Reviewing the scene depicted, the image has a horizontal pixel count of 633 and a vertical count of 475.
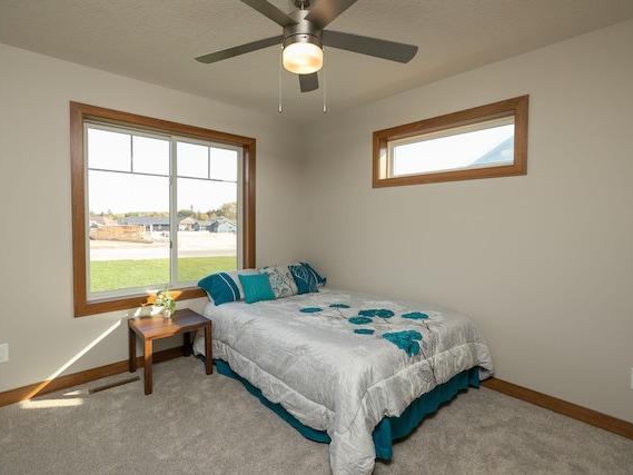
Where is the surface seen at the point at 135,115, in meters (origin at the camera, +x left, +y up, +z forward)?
(1.62, 1.09, 2.93)

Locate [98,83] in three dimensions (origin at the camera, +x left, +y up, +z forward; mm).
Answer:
(1812, 1274, 2727)

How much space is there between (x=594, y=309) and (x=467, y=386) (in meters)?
1.03

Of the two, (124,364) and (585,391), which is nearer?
(585,391)

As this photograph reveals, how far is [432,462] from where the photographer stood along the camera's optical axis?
188cm

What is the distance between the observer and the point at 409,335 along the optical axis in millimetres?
2211

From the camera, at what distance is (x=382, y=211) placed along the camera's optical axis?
3.50 metres

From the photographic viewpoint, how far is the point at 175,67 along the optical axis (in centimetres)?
270

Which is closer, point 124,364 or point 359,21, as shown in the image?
point 359,21

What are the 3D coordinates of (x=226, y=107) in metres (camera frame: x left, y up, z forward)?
(0.97, 1.39, 3.57)

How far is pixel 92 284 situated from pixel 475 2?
137 inches

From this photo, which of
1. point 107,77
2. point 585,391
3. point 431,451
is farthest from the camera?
point 107,77

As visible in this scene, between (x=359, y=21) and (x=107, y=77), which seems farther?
(x=107, y=77)

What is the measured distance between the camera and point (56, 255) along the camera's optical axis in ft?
8.42

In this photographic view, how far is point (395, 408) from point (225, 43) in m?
2.60

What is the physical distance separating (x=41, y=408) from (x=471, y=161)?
12.6 ft

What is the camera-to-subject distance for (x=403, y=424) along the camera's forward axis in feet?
6.68

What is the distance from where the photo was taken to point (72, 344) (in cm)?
265

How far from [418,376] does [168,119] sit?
3.03 m

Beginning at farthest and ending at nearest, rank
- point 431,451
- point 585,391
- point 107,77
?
1. point 107,77
2. point 585,391
3. point 431,451

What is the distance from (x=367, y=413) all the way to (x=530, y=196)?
197 centimetres

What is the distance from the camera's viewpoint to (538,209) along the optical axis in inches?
99.3

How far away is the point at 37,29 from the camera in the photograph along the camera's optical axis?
2.15 metres
